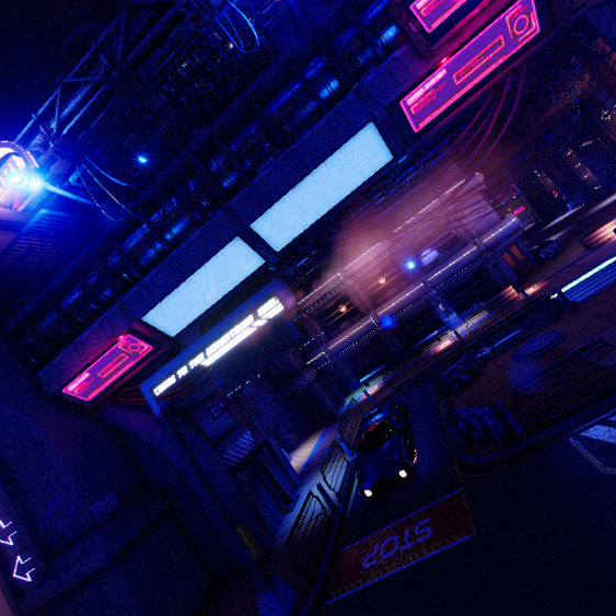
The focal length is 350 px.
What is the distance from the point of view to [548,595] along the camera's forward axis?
5999 mm

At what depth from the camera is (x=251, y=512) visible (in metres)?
14.2

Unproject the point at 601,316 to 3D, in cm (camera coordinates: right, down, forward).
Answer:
(1099, 29, 1320)

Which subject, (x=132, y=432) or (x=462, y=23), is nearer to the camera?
(x=462, y=23)

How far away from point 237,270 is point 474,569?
956 centimetres

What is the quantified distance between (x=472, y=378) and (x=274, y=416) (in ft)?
52.2

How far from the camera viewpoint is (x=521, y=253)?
2860 centimetres

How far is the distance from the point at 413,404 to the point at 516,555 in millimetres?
11678

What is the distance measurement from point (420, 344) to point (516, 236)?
11305 millimetres

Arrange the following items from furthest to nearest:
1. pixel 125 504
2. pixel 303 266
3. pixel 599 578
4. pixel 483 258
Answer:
pixel 483 258
pixel 303 266
pixel 125 504
pixel 599 578

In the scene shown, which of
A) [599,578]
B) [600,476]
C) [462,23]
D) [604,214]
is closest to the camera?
[599,578]

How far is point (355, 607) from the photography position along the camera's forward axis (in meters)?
8.55

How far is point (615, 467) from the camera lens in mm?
7311

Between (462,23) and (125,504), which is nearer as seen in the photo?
(462,23)

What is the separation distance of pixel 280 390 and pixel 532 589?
75.3ft

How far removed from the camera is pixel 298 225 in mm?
10865

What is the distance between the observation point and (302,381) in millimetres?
27713

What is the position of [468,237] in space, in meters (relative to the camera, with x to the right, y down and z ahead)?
(12.60, -5.56, 27.27)

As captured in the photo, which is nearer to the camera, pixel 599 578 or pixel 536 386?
pixel 599 578

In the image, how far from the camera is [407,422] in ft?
48.4

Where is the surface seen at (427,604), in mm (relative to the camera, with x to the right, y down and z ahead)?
(2388, 5932, 7353)

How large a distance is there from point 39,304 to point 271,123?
422 inches

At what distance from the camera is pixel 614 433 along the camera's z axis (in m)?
8.11
